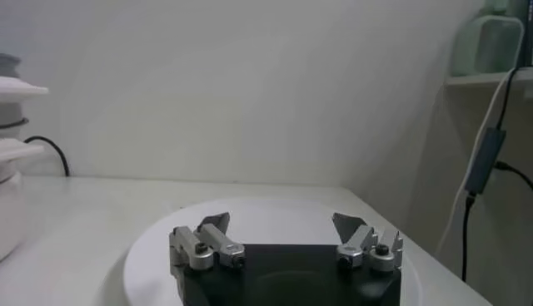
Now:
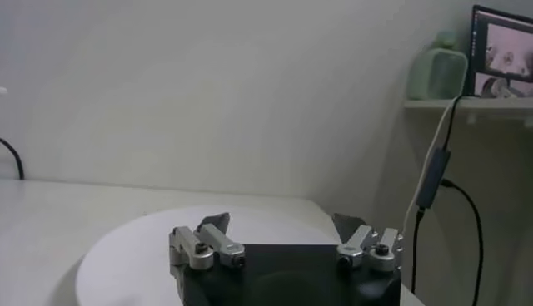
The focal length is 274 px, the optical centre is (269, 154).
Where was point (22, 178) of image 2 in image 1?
[67, 175]
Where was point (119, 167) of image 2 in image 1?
[154, 161]
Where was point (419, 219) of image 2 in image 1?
[469, 205]
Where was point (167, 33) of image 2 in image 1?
[193, 24]
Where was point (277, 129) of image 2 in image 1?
[309, 116]
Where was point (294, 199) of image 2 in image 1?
[329, 188]
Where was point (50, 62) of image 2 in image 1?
[85, 62]
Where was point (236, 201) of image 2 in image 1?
[267, 192]
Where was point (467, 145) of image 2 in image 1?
[523, 124]
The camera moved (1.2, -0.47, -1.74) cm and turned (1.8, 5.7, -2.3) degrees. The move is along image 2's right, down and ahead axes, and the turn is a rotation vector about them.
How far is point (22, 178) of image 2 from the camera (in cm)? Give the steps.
In image 1: (67, 175)
Lens distortion: small
Without the rotation = (67, 175) rotated by (-1.8, -5.7, 2.3) degrees = (20, 176)
Disparity in x = 20 - 22 = -2 px, too small to triangulate
Depth by eye ≈ 54.9 cm
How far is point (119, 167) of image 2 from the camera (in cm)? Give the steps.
In image 1: (154, 161)
Lens distortion: small
Without the rotation = (154, 161) rotated by (-1.8, -5.7, 2.3) degrees = (120, 165)
Disparity in y = 165 - 167 = -2 px, too small to triangulate
Depth by eye ≈ 58.5 cm
